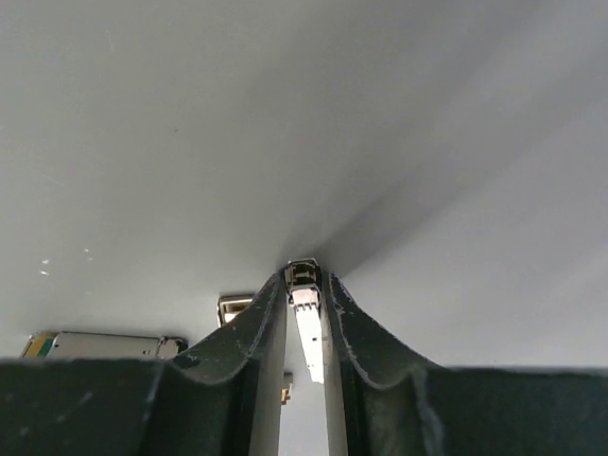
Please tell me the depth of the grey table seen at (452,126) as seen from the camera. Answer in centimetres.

11.6

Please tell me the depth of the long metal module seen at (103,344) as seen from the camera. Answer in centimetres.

16.0

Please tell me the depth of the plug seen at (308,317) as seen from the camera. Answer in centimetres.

14.6

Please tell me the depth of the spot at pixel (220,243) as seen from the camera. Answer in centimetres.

13.7

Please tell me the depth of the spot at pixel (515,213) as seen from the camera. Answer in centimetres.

13.7

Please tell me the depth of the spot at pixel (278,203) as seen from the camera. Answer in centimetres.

12.9

